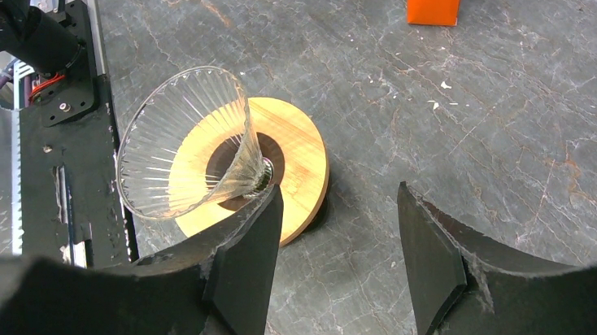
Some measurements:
Does the round tan wooden collar lie on the left-hand or right-hand side of the gripper?
=> Left.
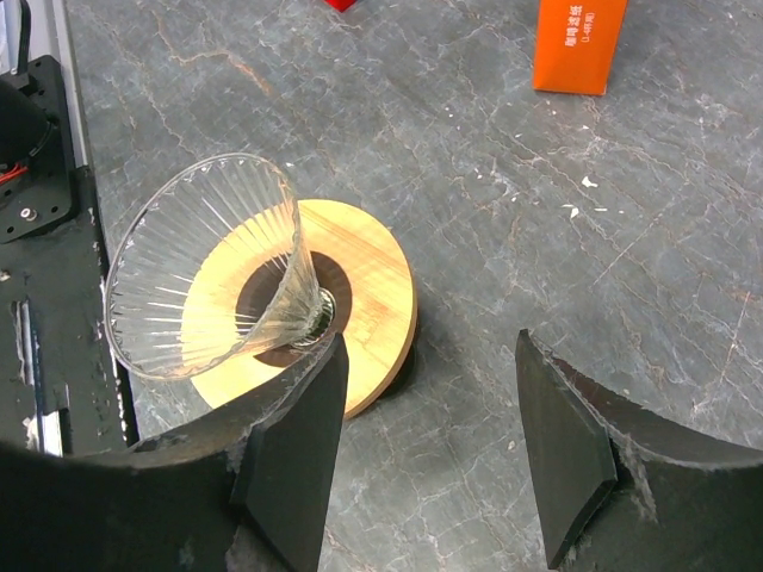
Does the round tan wooden collar lie on the left-hand or right-hand side of the gripper?
=> Left.
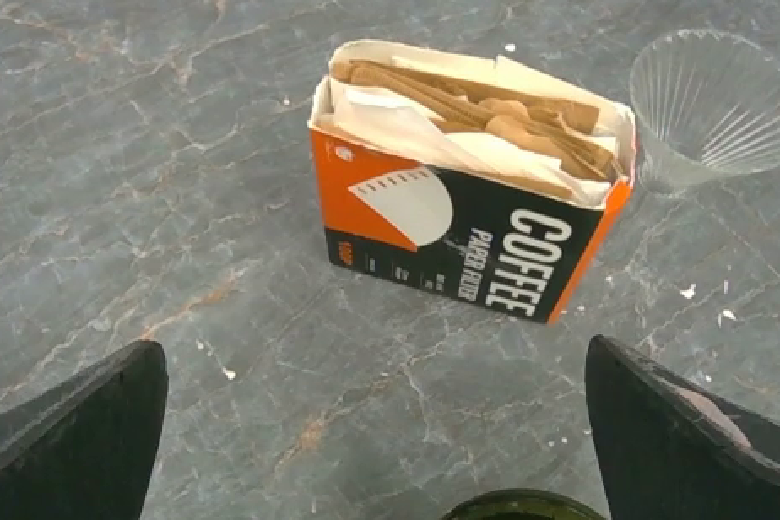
Does the filter at <407, 195> lie on the left-hand or right-hand side of the gripper?
=> Right.
